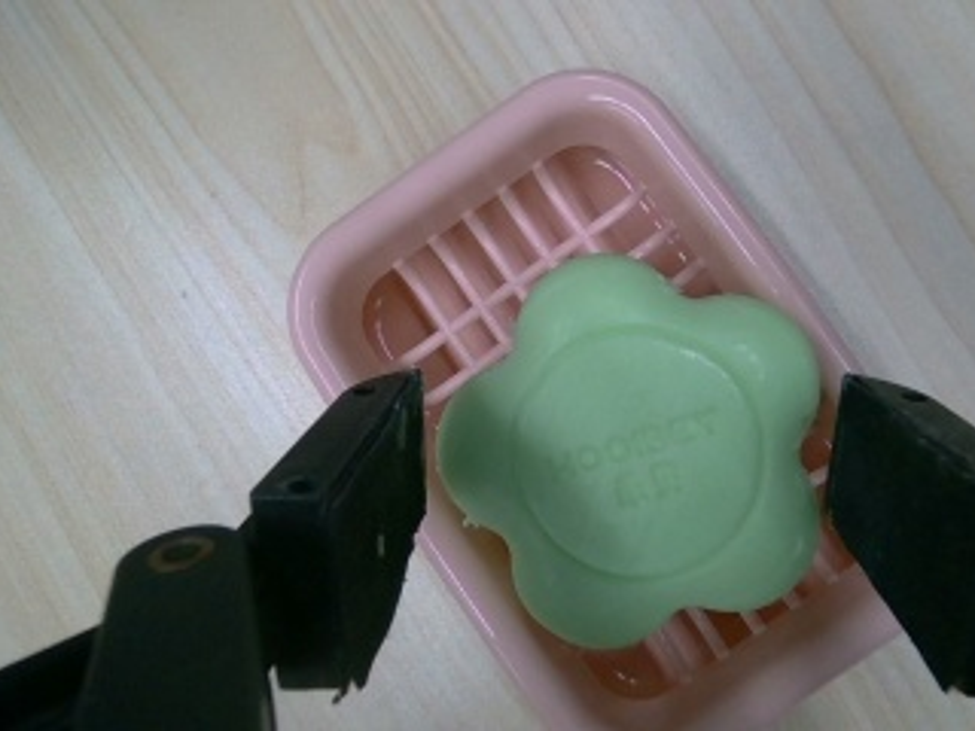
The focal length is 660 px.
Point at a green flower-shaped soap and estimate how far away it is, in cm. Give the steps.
Location: (629, 446)
Opposite edges: (627, 257), (627, 647)
Span in pixels = 647 - 257 = 390 px
Real span ~ 6.2 cm
Distance from the camera = focal length * real span / span in pixels = 660 * 6.2 / 390 = 10.5 cm
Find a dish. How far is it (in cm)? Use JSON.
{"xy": [376, 260], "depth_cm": 12.9}
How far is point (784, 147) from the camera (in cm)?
15.4
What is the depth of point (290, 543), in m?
0.07
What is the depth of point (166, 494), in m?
0.16
